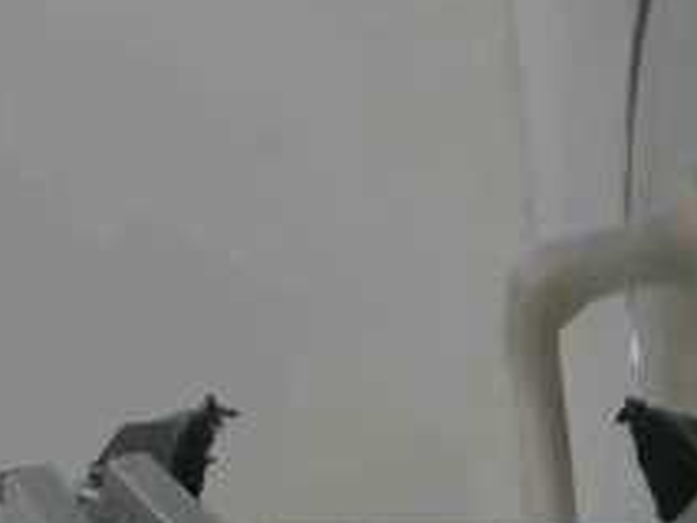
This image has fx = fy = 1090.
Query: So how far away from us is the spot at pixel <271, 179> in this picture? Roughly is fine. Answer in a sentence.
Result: The distance between the camera and the spot at pixel <271, 179> comes out to 57 centimeters.
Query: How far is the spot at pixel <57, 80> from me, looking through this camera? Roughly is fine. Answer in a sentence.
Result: The estimated depth of the spot at pixel <57, 80> from the camera is 56 centimeters.
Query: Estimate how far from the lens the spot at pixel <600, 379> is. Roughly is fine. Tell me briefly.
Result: The depth at the spot at pixel <600, 379> is 47 centimeters.
